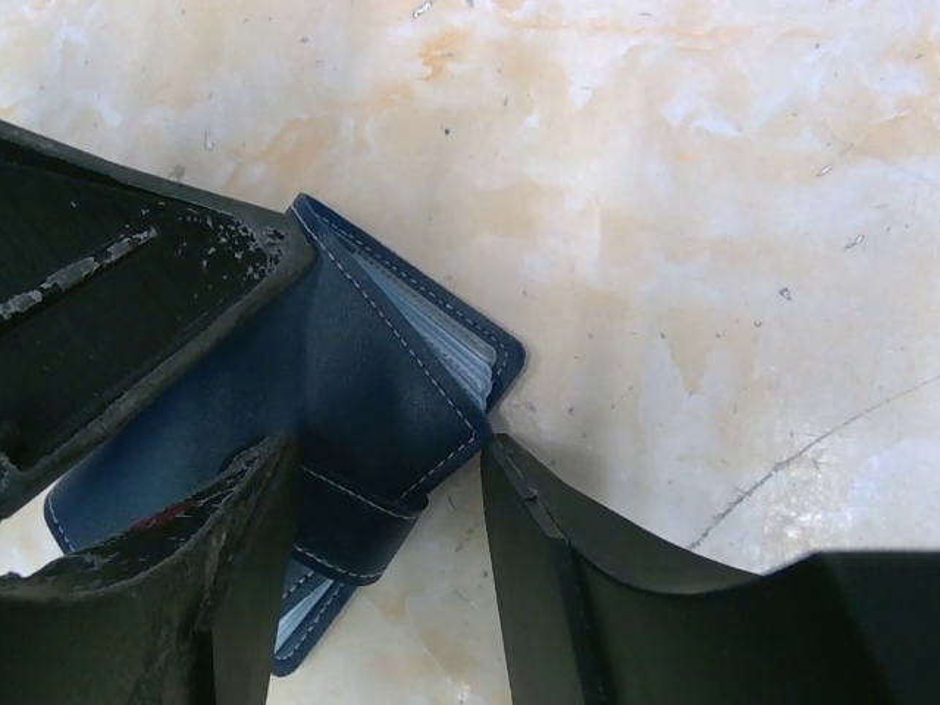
How much distance separates the camera from the blue wallet? (in centimetres) Round it. Don't use digits.
=> fourteen centimetres
